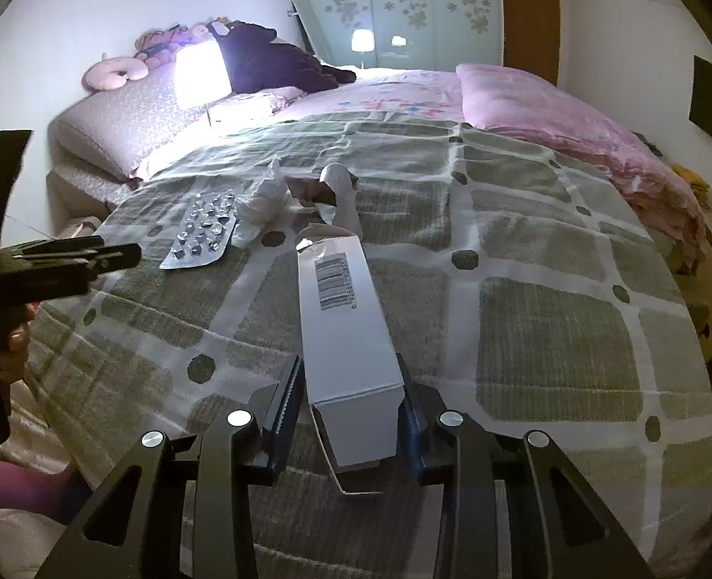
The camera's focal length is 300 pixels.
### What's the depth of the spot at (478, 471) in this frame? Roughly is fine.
5 cm

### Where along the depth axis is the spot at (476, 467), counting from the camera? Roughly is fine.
6 cm

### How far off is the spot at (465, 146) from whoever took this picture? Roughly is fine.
28 cm

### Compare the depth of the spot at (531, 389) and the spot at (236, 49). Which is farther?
the spot at (236, 49)

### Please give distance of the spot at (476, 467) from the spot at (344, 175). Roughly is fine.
17 cm

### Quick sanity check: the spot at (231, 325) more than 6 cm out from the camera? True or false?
true

